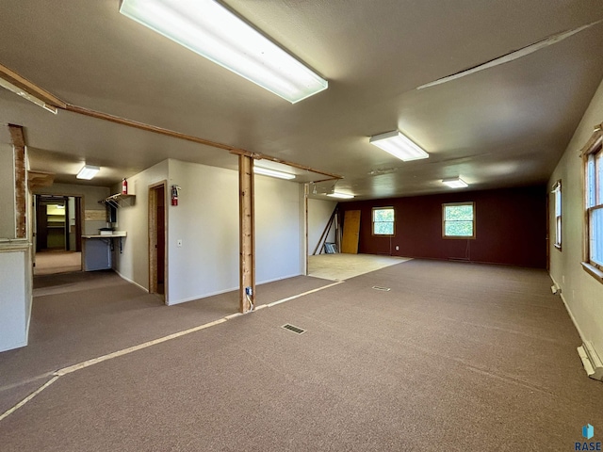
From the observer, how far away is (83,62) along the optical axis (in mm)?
1666

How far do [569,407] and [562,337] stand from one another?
151 centimetres

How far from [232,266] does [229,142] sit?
2.61 meters

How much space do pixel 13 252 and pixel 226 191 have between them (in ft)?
9.73

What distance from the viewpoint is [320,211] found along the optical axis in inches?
440

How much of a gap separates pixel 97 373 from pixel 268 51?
9.65 feet

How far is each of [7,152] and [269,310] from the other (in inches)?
155

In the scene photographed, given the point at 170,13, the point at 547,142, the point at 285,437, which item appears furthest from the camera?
the point at 547,142

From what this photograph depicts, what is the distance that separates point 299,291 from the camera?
4883 millimetres

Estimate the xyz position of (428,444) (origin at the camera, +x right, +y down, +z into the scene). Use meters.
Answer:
(0.75, 1.29, 1.47)

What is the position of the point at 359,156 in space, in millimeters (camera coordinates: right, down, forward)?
(973, -1162, 4191)

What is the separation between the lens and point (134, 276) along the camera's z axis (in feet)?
18.5

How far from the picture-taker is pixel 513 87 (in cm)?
204

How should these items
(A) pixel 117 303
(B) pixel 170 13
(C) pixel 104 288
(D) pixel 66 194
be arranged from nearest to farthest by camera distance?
1. (B) pixel 170 13
2. (A) pixel 117 303
3. (C) pixel 104 288
4. (D) pixel 66 194

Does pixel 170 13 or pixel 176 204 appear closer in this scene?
pixel 170 13

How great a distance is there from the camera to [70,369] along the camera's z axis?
2266 mm

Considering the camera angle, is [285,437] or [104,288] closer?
[285,437]

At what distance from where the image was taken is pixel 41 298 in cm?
445

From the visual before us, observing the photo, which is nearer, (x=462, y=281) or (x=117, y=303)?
(x=117, y=303)

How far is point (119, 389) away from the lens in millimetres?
1979

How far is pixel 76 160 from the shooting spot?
4.21m

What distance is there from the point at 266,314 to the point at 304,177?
3.39 metres

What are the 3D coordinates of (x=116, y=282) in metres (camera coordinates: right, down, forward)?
(-4.31, 1.31, 5.82)
